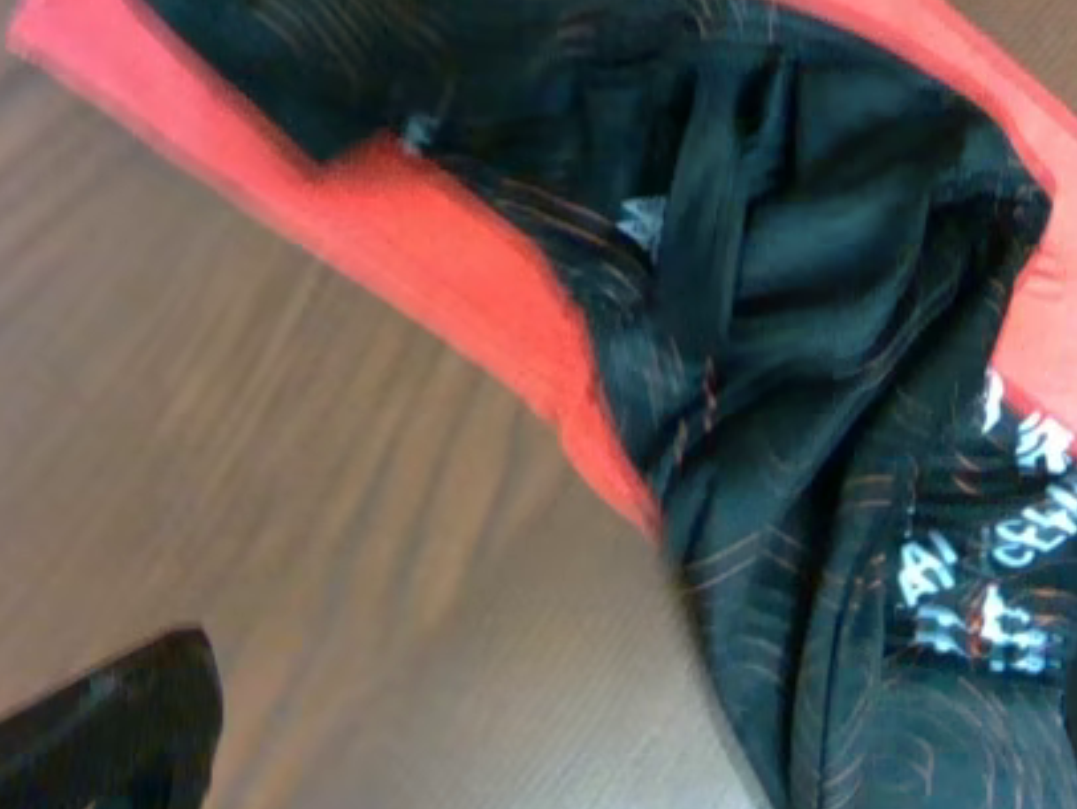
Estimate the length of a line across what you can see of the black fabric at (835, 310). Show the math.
True span ≈ 17.1 cm
Edges: (636, 463), (1021, 169)
Span in pixels = √((1021 − 636)² + (463 − 169)²) = 484 px
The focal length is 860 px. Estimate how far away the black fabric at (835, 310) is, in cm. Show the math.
Depth = focal length × true span ÷ span in pixels = 860 × 17.1 ÷ 484 = 30.4 cm
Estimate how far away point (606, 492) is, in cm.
30.7
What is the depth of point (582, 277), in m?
0.306
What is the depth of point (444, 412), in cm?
31.0
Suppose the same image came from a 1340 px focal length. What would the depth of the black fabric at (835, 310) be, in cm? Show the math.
Depth = focal length × true span ÷ span in pixels = 1340 × 17.1 ÷ 484 = 47.3 cm
